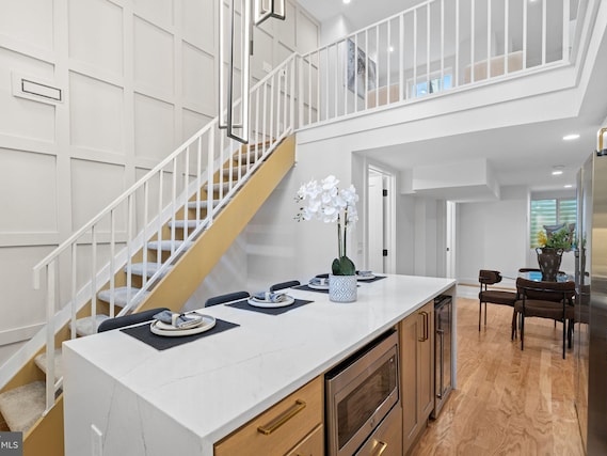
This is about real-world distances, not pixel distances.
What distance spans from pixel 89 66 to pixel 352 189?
2497 mm

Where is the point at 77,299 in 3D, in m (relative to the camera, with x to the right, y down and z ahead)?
(-1.82, 0.58, 2.58)

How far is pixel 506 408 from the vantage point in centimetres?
245

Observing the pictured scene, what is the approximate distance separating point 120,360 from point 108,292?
1751 millimetres

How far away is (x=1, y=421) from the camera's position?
2.10 m

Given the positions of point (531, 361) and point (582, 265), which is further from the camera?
point (531, 361)

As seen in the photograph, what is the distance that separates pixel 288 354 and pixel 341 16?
5.90 metres

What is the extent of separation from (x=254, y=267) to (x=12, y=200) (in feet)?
8.53

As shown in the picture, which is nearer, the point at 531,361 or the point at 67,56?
the point at 67,56

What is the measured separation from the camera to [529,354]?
3515 mm

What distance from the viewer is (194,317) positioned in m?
1.41

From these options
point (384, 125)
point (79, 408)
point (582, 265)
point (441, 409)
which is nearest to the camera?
point (79, 408)

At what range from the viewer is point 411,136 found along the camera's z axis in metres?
3.05

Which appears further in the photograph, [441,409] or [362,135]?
[362,135]

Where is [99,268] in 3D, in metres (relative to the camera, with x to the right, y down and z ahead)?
(-1.77, 0.35, 2.79)

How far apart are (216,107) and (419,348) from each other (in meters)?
3.29

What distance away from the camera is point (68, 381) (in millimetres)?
1180

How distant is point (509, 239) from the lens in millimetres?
7225

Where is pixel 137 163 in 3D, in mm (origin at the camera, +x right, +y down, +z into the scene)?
(-1581, -607, 3065)

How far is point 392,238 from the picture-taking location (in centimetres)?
464

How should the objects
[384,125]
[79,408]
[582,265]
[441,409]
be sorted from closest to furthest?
1. [79,408]
2. [582,265]
3. [441,409]
4. [384,125]

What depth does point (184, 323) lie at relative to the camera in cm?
134

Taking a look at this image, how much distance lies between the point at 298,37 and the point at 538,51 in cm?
477
